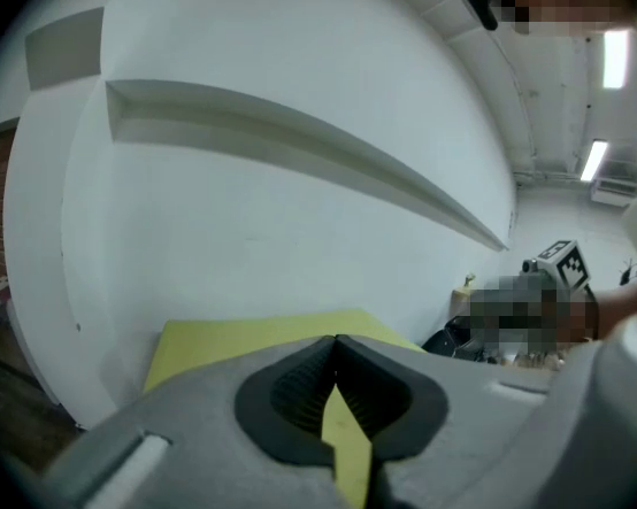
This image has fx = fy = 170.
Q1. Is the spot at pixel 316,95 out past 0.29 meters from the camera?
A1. Yes.

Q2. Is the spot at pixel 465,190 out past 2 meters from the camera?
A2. No.

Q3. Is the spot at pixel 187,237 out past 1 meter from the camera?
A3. No.

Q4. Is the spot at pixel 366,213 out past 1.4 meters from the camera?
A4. No.

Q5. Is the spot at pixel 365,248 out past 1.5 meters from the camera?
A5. No.

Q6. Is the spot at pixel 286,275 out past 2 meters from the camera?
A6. No.

